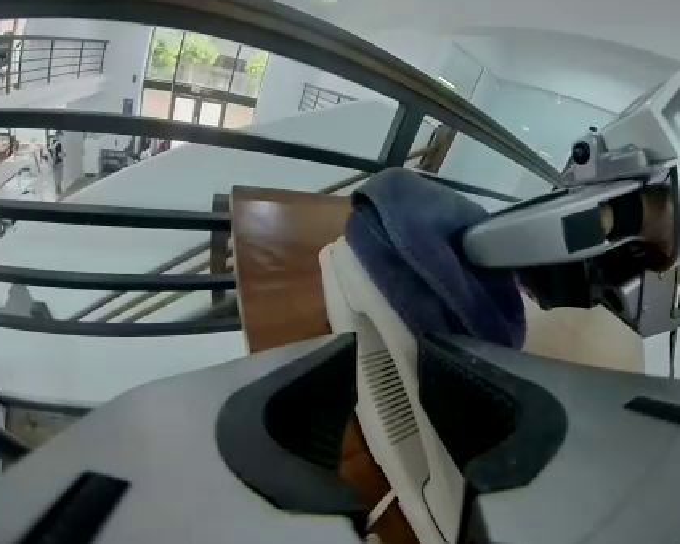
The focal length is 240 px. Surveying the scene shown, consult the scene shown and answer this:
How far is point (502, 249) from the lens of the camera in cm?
10.6

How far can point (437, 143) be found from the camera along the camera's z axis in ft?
8.071

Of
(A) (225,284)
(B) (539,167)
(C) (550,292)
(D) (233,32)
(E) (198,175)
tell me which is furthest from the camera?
(E) (198,175)

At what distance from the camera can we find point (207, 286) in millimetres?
581

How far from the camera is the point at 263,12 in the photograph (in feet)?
0.750

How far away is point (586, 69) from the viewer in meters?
1.521

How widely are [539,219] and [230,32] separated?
437 millimetres

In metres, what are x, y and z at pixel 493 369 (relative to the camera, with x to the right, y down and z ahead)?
(0.045, 0.032, 0.065)

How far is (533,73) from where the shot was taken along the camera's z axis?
94.54 inches

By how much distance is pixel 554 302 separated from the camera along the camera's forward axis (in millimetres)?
144

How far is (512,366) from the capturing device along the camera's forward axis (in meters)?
0.063

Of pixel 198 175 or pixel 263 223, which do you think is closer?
pixel 263 223

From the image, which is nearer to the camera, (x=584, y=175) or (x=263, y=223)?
(x=584, y=175)

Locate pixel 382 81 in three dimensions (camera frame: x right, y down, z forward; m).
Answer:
(0.067, -0.354, 0.360)

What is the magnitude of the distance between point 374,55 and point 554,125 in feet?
15.237

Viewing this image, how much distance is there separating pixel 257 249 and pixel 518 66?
5167mm

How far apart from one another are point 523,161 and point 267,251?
0.965m
